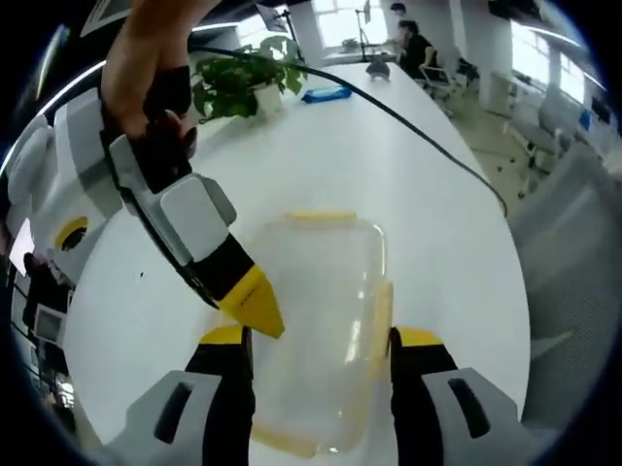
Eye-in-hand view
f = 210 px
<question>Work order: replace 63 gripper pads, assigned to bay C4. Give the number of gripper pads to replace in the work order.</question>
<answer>63 gripper pads</answer>
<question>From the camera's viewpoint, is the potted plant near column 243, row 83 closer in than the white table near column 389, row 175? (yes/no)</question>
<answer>no</answer>
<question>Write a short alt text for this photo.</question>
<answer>A gripper with yellow tips is held over a clear plastic tray on a white table in a bright office.</answer>
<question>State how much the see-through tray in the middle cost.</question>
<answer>can't tell the price from the photo</answer>
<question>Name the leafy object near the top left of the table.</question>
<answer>a potted plant</answer>
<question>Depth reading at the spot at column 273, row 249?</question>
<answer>~25.3 cm</answer>
